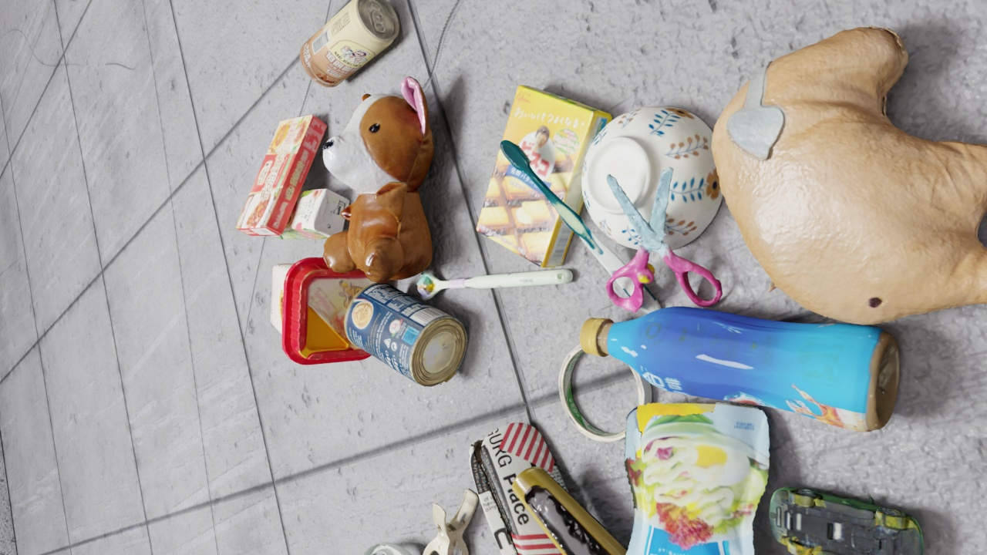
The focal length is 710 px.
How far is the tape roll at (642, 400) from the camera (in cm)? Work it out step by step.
Edge pixels: (562, 362), (651, 402)
Physical size ~ 8.2 cm
Size in pixels = sqrt((651 - 562)**2 + (402 - 362)**2) = 98 px
Depth = focal length * physical size / size in pixels = 710 * 8.2 / 98 = 59.4 cm
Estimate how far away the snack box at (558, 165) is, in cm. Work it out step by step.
Edge pixels: (567, 98), (514, 253)
Physical size ~ 14.4 cm
Size in pixels = sqrt((567 - 514)**2 + (253 - 98)**2) = 164 px
Depth = focal length * physical size / size in pixels = 710 * 14.4 / 164 = 62.3 cm
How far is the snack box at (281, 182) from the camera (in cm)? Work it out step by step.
Edge pixels: (307, 115), (257, 235)
Physical size ~ 15.9 cm
Size in pixels = sqrt((307 - 257)**2 + (235 - 115)**2) = 130 px
Depth = focal length * physical size / size in pixels = 710 * 15.9 / 130 = 86.8 cm
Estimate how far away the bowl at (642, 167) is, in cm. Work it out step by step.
Edge pixels: (673, 107), (673, 249)
Physical size ~ 10.8 cm
Size in pixels = 249 - 107 = 142 px
Depth = focal length * physical size / size in pixels = 710 * 10.8 / 142 = 54.0 cm
